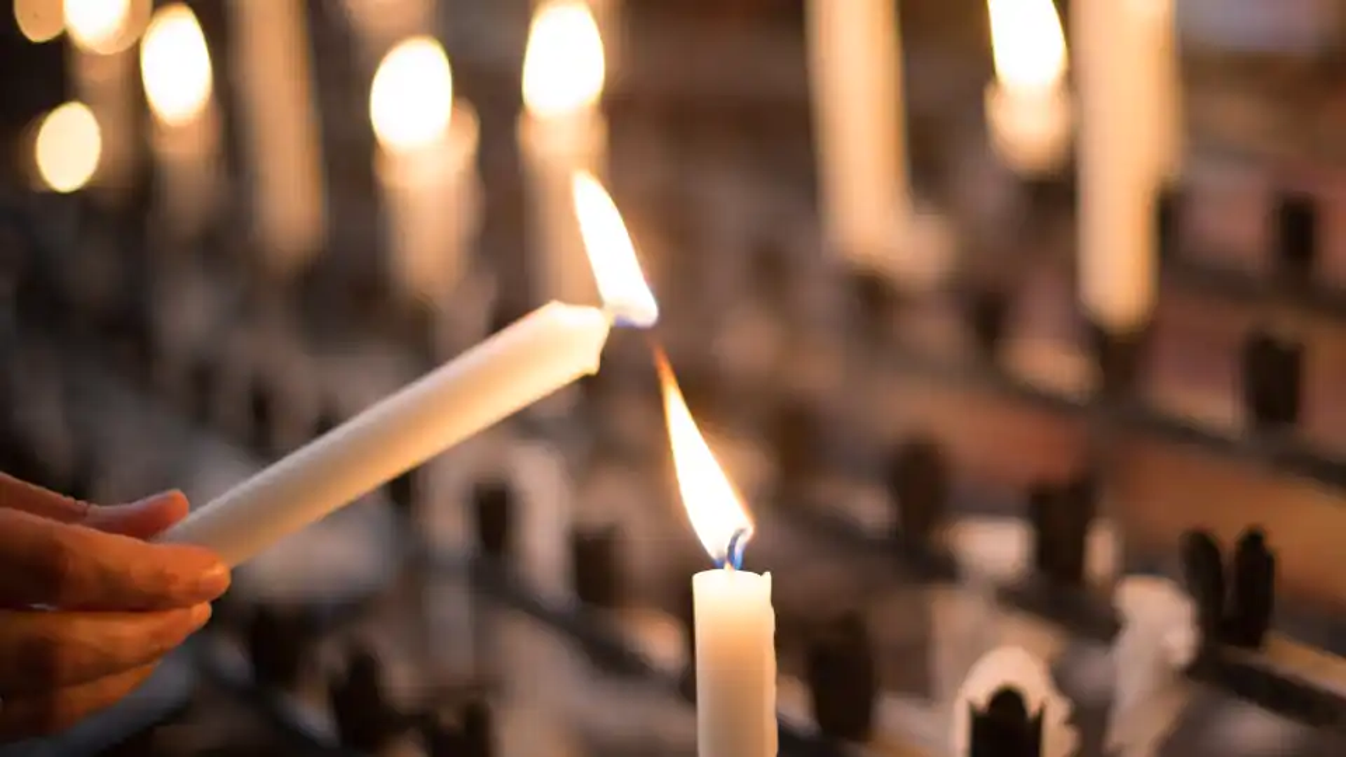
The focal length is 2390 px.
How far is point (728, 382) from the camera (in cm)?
85.4
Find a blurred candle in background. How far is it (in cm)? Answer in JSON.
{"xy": [425, 168], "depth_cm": 91.9}
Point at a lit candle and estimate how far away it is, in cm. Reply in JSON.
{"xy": [438, 403], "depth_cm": 51.0}
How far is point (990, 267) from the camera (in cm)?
96.3
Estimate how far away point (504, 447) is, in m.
0.875
